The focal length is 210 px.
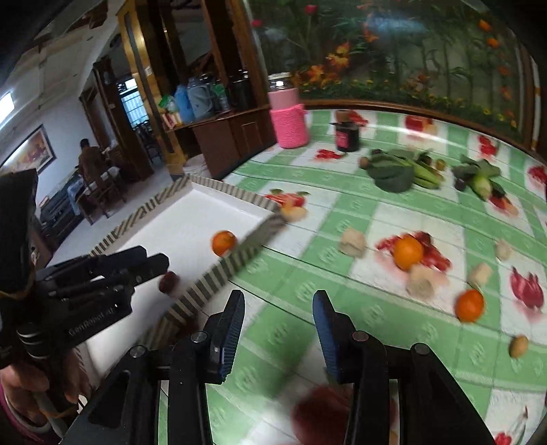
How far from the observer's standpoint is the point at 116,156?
2784 millimetres

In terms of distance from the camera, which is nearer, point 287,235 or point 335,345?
point 335,345

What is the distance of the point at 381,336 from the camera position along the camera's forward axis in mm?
153

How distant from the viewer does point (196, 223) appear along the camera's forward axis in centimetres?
31.0

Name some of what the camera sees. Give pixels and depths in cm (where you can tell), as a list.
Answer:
- dark red date (169,282): 22.4 cm
- small brown fruit (518,346)
- pink-sleeved jar (289,116): 40.7 cm
- dark jar (347,136): 38.2 cm

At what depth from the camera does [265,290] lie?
0.701ft

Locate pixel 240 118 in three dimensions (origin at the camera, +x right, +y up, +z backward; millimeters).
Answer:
(-241, 861, -1264)

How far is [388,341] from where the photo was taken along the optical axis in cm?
14.8

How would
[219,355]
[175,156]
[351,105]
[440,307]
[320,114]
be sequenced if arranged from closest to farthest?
1. [219,355]
2. [440,307]
3. [320,114]
4. [351,105]
5. [175,156]

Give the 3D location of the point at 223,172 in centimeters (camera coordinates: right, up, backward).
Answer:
(-11.4, 15.6, -43.1)

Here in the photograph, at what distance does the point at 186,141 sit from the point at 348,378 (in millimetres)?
2249

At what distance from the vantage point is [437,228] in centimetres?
21.6

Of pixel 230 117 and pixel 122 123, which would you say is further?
pixel 122 123

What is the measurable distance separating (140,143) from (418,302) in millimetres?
4057

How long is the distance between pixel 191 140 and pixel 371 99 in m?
1.691

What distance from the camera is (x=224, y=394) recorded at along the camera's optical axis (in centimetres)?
14.2

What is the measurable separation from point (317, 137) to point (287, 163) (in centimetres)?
16.8

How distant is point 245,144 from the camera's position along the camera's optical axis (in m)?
1.409
